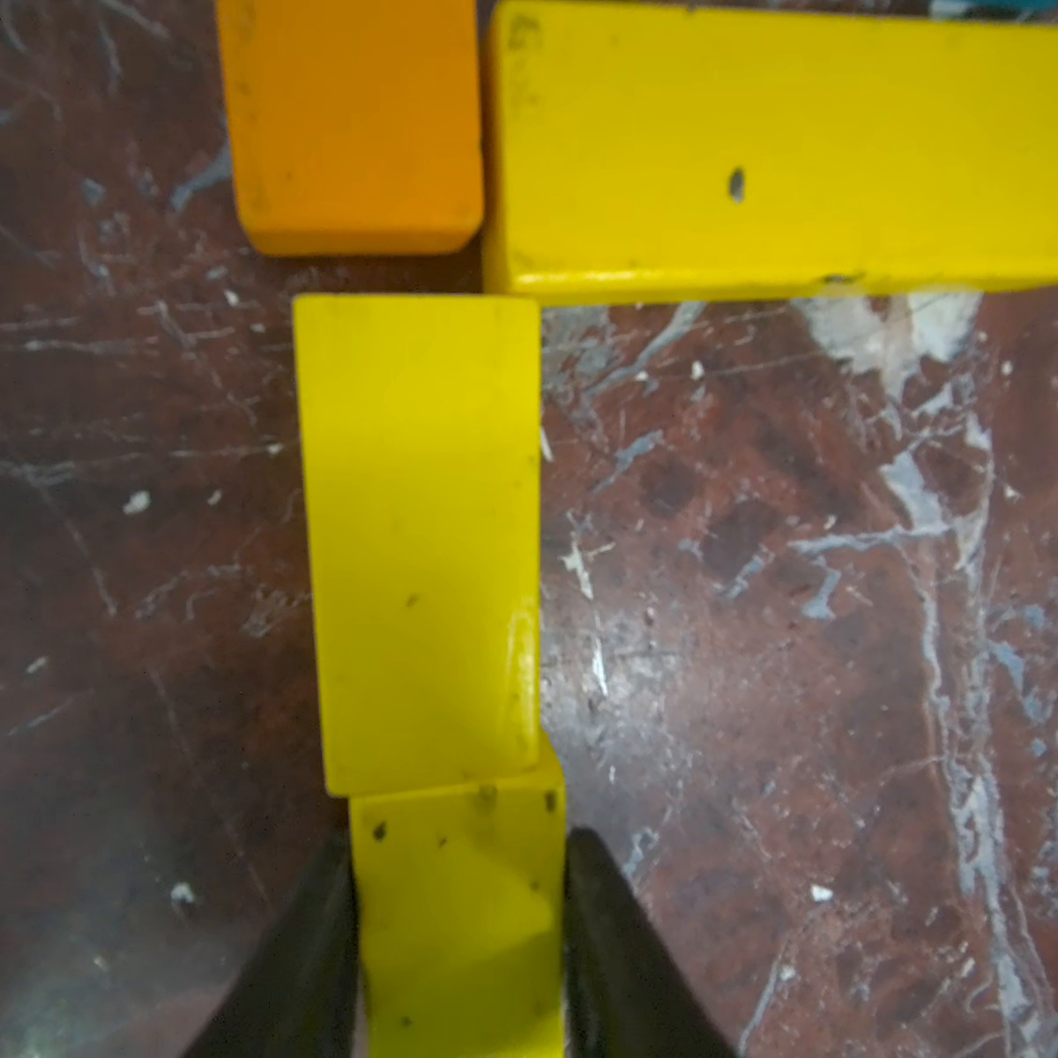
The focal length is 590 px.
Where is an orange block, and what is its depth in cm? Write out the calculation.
Pixel: (350, 78)
Edge pixels: (229, 128), (479, 124)
Span in the image = √((479 − 229)² + (128 − 124)²) = 250 px
Physical span ≈ 2.8 cm
Distance from the camera = focal length × physical span / span in the image = 590 × 2.8 / 250 = 6.6 cm
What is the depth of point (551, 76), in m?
0.068
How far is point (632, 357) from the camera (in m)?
0.091
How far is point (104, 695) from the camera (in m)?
0.086
